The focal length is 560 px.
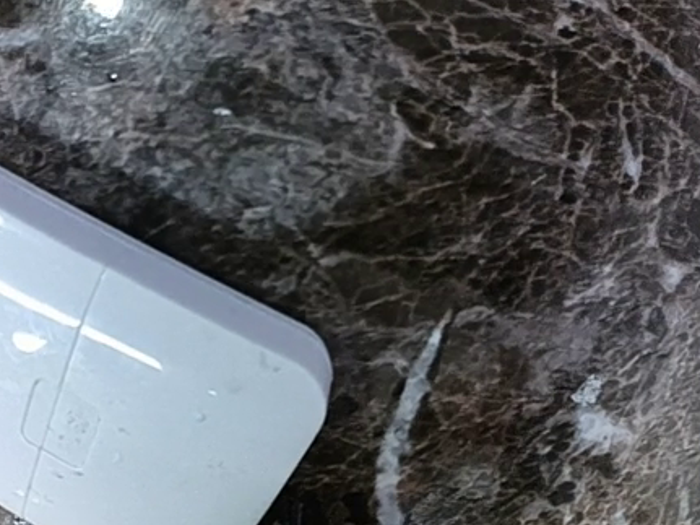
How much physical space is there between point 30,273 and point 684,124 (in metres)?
0.10

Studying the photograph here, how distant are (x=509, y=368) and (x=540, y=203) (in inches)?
1.08

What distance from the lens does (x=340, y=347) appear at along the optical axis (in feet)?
0.29

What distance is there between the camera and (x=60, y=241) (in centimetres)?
6.8

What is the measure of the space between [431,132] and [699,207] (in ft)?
0.16

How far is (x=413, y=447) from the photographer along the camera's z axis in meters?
0.09

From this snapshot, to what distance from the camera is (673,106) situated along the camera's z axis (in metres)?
0.08

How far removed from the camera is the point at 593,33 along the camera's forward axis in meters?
0.08

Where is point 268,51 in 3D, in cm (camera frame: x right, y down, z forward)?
(-1.1, -3.1, 7.6)

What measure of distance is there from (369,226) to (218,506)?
4.9 cm

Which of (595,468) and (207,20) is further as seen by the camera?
(595,468)

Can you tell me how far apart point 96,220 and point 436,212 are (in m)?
0.05

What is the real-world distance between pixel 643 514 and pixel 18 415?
0.12m

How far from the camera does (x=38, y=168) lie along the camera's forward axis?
3.16 inches

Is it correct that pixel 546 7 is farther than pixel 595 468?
No

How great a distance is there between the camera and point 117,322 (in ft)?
0.23

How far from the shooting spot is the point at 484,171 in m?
0.08

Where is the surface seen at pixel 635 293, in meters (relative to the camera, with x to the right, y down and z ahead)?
(0.049, 0.006, 0.087)

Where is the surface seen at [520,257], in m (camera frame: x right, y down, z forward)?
(0.027, -0.001, 0.085)

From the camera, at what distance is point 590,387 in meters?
0.09
